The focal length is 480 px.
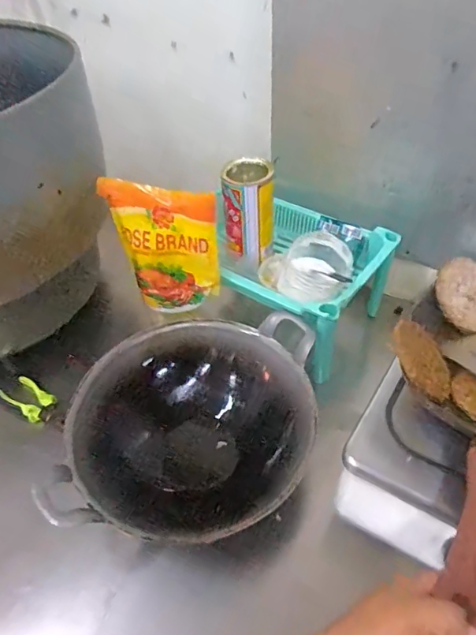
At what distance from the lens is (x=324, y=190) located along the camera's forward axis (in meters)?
0.745

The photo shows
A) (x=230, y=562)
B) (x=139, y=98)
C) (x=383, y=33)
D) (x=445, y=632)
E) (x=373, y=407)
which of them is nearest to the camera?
(x=445, y=632)

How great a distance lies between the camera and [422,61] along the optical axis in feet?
1.904

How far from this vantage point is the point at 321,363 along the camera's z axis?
66.9cm

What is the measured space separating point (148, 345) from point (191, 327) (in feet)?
0.200

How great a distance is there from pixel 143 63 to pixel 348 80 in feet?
2.016

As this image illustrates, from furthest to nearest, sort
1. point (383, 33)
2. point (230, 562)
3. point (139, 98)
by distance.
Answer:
point (139, 98) → point (230, 562) → point (383, 33)

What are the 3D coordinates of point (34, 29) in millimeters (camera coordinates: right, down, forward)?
(-300, -423, 727)

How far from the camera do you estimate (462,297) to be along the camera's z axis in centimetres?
53.6

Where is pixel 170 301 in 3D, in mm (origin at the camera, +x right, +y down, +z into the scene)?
(-92, -21, 659)

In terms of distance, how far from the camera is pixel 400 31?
570mm

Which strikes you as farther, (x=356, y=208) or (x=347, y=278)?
(x=356, y=208)

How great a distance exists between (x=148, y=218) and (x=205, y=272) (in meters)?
0.099

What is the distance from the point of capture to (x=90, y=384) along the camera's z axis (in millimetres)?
591

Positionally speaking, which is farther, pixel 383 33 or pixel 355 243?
pixel 355 243

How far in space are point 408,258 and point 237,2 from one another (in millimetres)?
746

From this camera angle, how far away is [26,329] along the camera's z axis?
700 millimetres

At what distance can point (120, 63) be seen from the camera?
1.056 metres

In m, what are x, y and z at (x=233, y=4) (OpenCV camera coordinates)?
(-0.009, -0.691, 1.089)

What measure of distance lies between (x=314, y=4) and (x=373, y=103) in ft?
0.448

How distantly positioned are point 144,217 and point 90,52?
24.27 inches

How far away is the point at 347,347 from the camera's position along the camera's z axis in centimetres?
80.9

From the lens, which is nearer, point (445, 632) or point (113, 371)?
point (445, 632)
